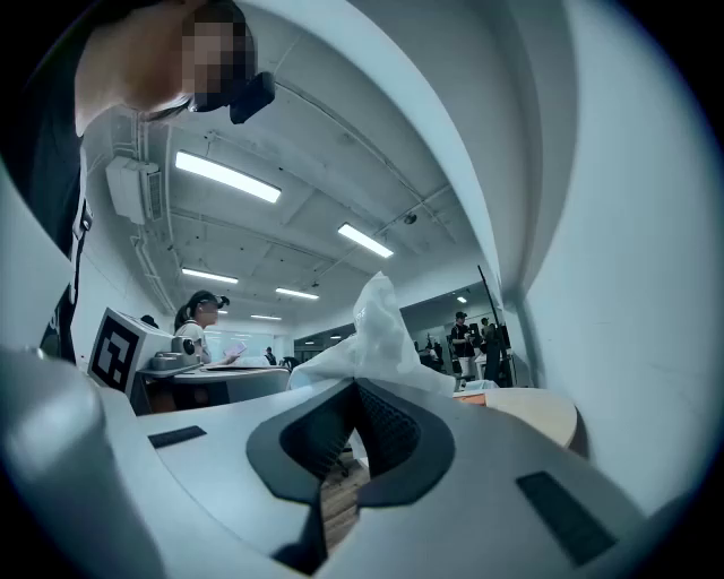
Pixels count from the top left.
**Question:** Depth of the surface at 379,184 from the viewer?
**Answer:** 2.22 m.

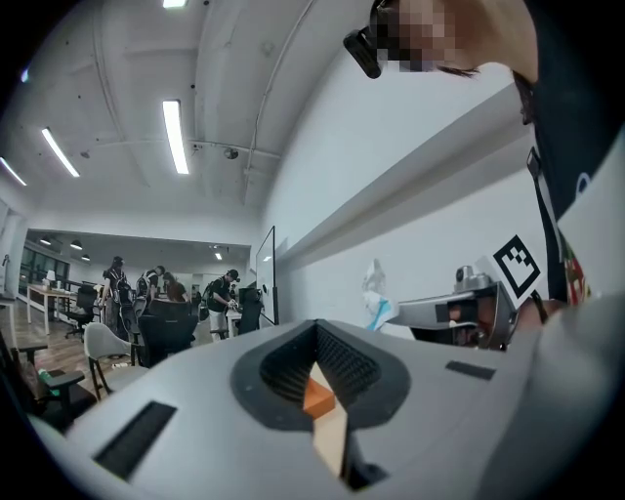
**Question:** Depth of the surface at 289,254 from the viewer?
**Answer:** 1.52 m.

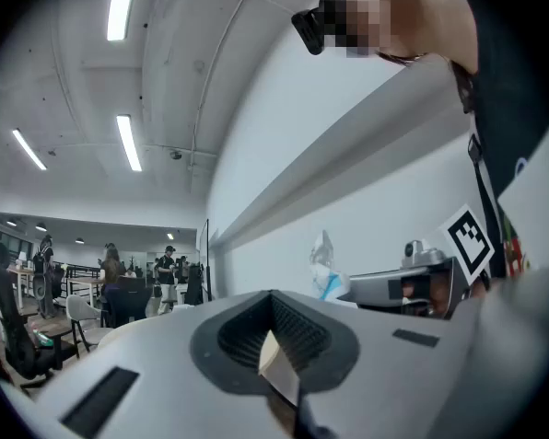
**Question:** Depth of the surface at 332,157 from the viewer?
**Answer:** 0.53 m.

